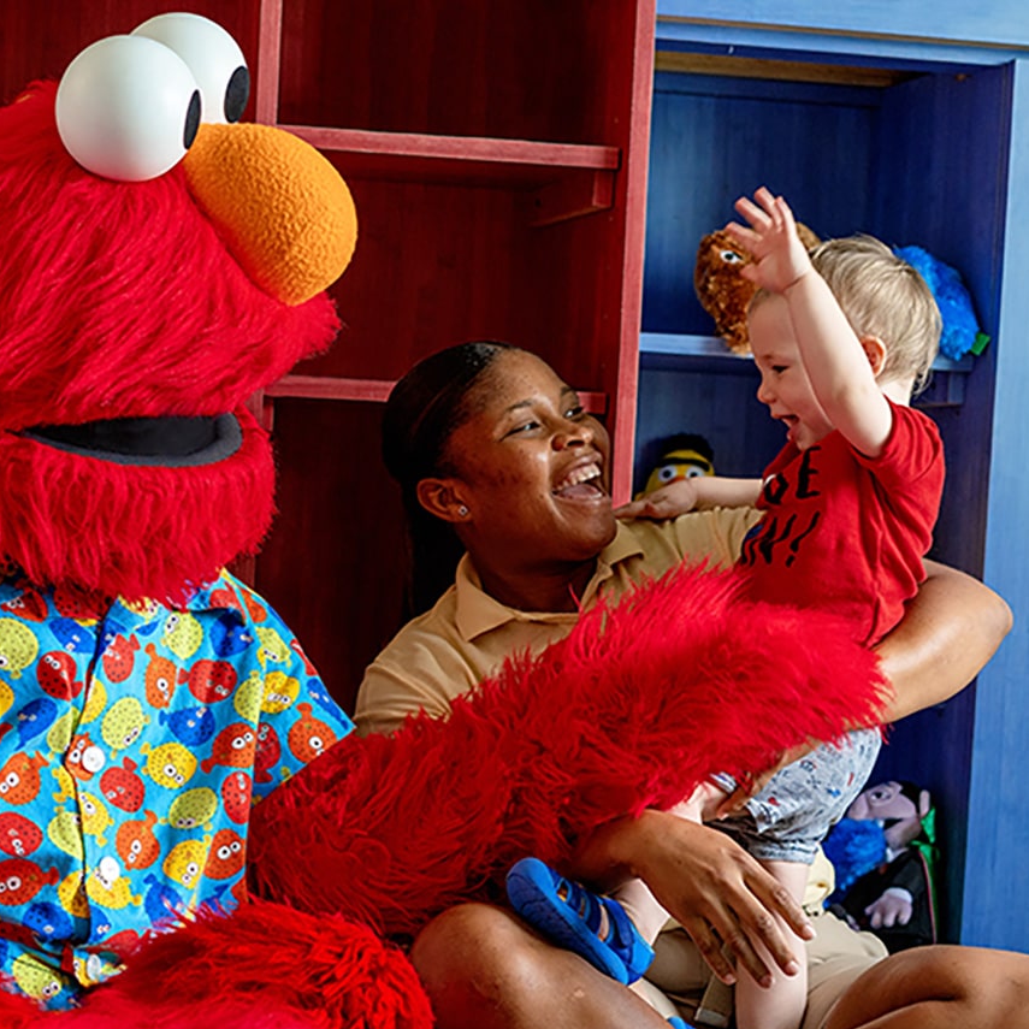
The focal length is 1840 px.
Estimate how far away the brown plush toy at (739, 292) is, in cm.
231.1
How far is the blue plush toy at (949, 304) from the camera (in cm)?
222.9
